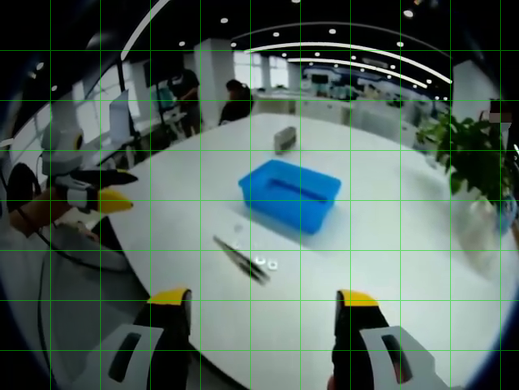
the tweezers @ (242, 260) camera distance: 256 mm.
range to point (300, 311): 188 mm.
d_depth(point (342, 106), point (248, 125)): 1084 mm.
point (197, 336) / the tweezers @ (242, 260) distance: 136 mm.
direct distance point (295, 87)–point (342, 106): 3309 mm.
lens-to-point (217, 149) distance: 627 mm.
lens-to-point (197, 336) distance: 162 mm.
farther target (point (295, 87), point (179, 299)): Point (295, 87).
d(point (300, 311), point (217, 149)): 608 mm.
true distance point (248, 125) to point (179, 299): 962 mm.
